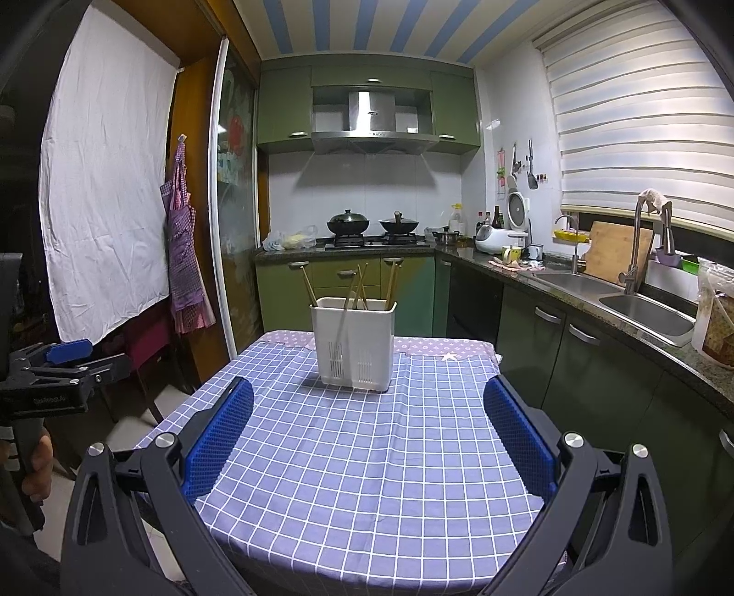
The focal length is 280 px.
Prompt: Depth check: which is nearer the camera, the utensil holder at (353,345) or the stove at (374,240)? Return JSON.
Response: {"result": "utensil holder"}

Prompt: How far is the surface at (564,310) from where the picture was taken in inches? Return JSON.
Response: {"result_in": 29.2}

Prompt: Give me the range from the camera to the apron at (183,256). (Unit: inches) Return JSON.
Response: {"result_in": 47.1}

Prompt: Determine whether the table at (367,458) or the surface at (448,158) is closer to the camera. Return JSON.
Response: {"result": "table at (367,458)"}

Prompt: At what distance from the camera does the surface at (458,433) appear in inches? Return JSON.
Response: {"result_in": 15.2}

